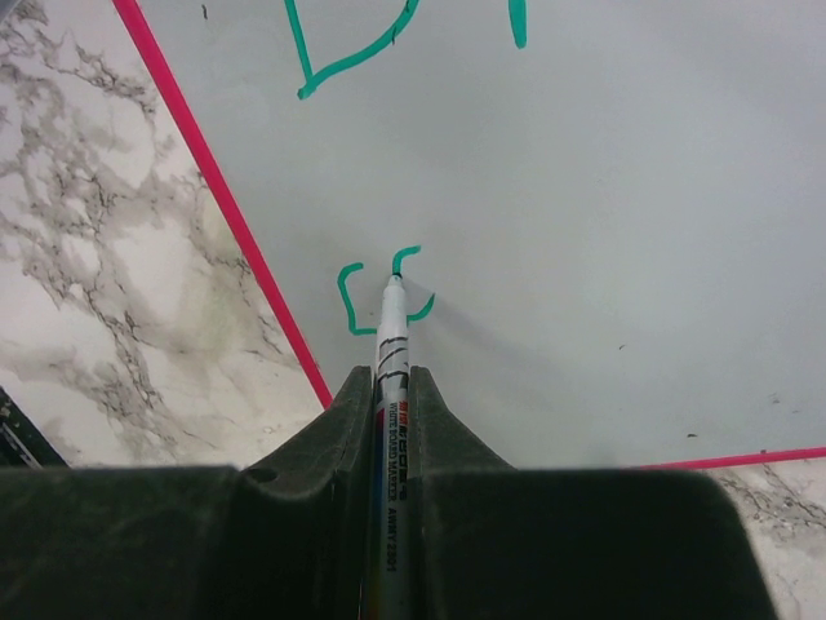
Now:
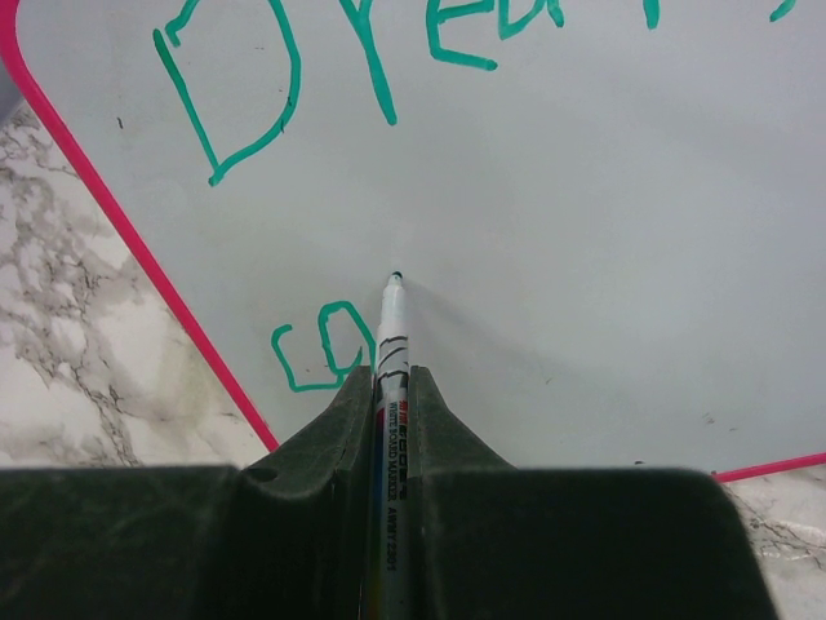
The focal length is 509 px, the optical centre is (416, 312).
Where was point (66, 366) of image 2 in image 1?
[78, 287]
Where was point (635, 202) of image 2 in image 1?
[761, 164]
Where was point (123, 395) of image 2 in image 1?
[140, 323]
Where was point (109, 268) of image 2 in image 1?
[126, 186]
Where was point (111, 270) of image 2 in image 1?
[128, 189]
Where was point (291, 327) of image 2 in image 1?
[362, 266]
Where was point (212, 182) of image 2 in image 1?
[301, 95]
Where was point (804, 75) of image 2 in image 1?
out of view
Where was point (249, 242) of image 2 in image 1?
[332, 168]
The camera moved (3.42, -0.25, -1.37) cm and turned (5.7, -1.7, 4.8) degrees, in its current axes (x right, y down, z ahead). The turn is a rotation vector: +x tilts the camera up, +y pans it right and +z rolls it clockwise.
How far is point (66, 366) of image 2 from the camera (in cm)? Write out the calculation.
Same point in image 1: (78, 287)
Lens distortion: small
With the camera's turn undone = (78, 287) rotated by (-5.7, 1.7, -4.8) degrees = (100, 365)
Disparity in x = 100 - 66 = 34 px
Pixels from centre = 100 - 416 = -316 px
Depth = (focal length · move right - pixels from centre · move ahead) / disparity = (509 · 3.42 - (-316) · (-1.37)) / 34 = (1740.78 - 432.92) / 34 = 1307.86 / 34 = 38.5 cm
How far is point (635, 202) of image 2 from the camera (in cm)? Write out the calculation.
Same point in image 1: (761, 164)
Lens distortion: small
With the camera's turn undone = (761, 164) rotated by (-5.7, 1.7, -4.8) degrees = (762, 187)
Disparity in x = 762 - 635 = 127 px
Pixels from centre = 762 - 416 = 346 px
Depth = (focal length · move right - pixels from centre · move ahead) / disparity = (509 · 3.42 - 346 · (-1.37)) / 127 = (1740.78 - (-474.02)) / 127 = 2214.8 / 127 = 17.4 cm
